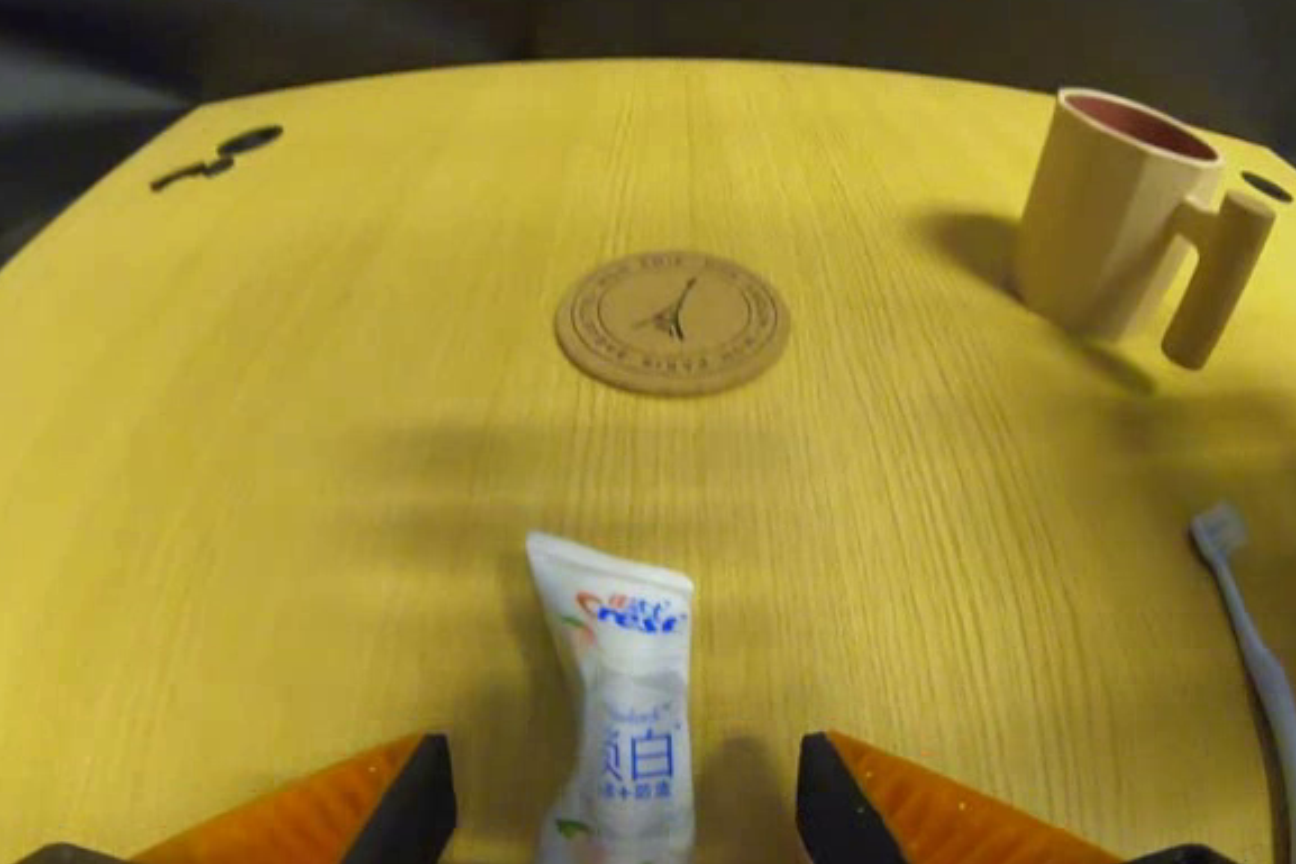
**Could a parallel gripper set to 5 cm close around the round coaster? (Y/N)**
N

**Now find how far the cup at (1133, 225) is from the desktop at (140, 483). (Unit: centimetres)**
They're about 40.0 cm apart.

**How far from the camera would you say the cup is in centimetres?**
Around 22.7 cm.

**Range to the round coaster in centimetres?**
Roughly 27.4 cm from the viewpoint.

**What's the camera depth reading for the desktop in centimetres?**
Looks like 22.0 cm.

